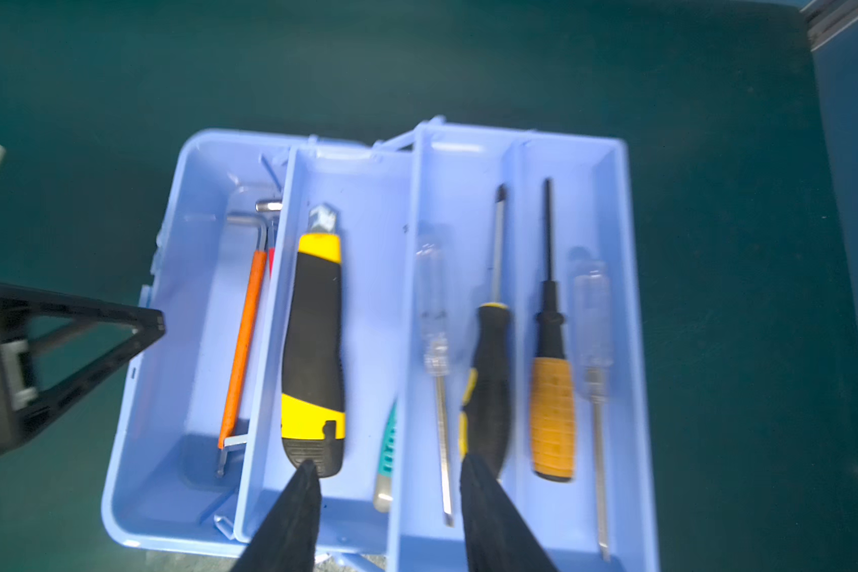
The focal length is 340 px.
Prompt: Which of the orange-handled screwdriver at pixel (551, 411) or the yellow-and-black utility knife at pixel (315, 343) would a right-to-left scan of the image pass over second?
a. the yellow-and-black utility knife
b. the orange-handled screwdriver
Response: a. the yellow-and-black utility knife

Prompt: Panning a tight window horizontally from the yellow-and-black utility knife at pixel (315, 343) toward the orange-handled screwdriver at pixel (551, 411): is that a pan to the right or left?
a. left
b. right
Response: b. right

